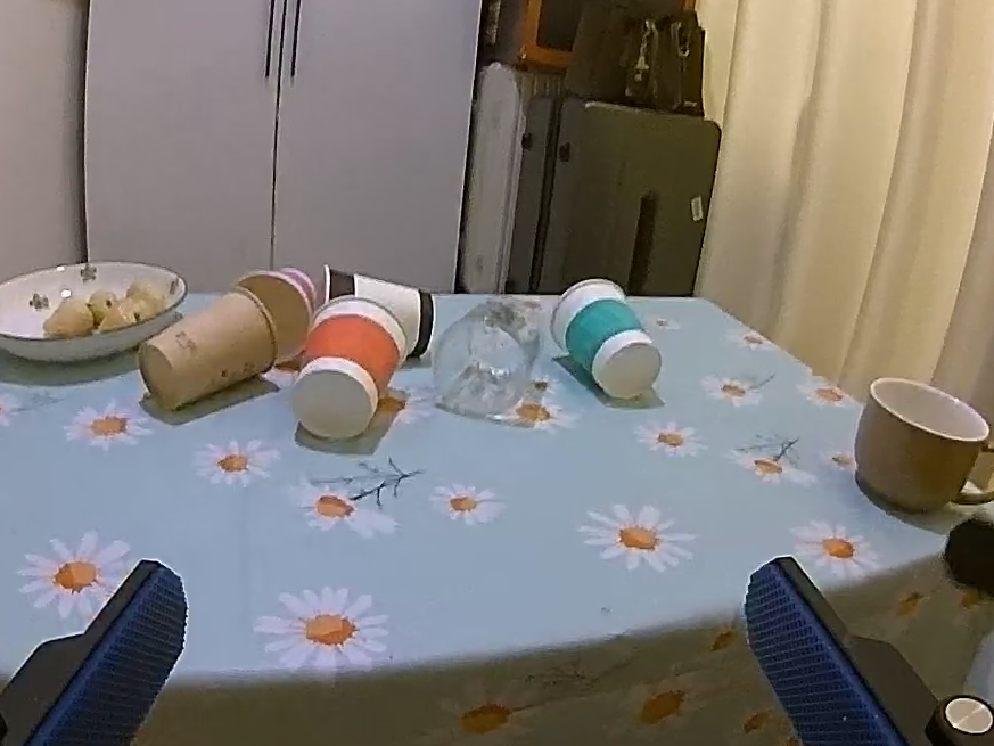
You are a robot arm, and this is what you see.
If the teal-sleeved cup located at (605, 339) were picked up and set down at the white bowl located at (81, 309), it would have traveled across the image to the left.
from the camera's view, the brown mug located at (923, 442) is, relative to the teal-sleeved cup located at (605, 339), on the right.
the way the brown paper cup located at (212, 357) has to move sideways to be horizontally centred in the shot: right.
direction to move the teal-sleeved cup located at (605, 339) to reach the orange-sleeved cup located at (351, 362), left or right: left
